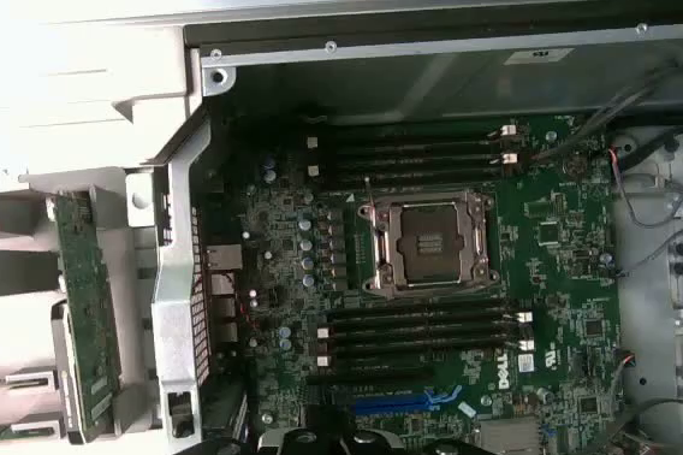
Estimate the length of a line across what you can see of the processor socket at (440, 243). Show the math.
Real span ≈ 8.4 cm
Opposite edges: (373, 249), (485, 239)
Span in the image = √((485 - 373)² + (249 - 239)²) = 112 px
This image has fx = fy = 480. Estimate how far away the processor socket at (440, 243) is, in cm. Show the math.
Distance from the camera = focal length · real span / span in the image = 480 · 8.4 / 112 = 36.0 cm
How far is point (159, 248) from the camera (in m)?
0.220
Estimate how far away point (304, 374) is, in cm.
35.5
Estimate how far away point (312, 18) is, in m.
0.203
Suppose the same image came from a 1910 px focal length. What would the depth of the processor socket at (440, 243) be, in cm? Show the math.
Distance from the camera = focal length · real span / span in the image = 1910 · 8.4 / 112 = 143.2 cm
